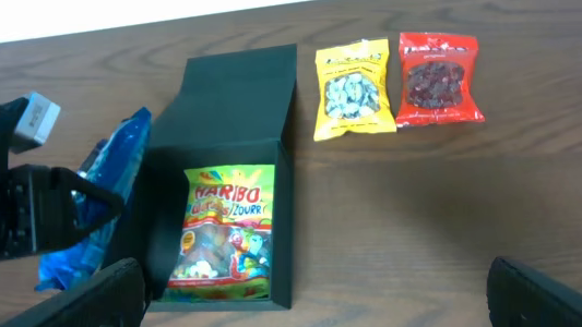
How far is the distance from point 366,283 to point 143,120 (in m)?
0.308

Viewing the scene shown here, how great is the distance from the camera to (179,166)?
484mm

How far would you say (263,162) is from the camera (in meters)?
0.462

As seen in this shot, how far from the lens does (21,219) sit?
0.859ft

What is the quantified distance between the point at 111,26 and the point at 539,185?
81.8 centimetres

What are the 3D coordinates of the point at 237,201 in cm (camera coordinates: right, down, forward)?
(-6.8, 4.8, 45.8)

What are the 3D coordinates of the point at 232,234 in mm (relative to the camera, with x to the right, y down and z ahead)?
(-73, 89, 446)

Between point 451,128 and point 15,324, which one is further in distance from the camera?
point 451,128

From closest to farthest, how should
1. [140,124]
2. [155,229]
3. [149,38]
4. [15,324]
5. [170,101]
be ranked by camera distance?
[15,324]
[140,124]
[155,229]
[170,101]
[149,38]

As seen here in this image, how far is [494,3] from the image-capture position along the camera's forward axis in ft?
1.822

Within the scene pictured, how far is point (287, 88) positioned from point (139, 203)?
260mm

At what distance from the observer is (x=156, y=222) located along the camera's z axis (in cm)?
49.8

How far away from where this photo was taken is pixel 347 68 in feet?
1.700

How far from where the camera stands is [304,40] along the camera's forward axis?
0.605 meters

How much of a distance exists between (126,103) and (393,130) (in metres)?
0.454

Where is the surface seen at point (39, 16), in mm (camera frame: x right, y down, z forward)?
(-525, -308, 759)

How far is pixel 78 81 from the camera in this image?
2.235 ft

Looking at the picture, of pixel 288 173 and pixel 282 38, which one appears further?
pixel 282 38

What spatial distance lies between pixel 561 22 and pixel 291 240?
1.707 feet

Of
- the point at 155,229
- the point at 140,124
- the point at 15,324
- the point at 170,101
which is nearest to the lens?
the point at 15,324

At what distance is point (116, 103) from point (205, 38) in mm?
196

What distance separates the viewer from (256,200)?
1.468 feet

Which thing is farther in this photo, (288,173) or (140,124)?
(288,173)
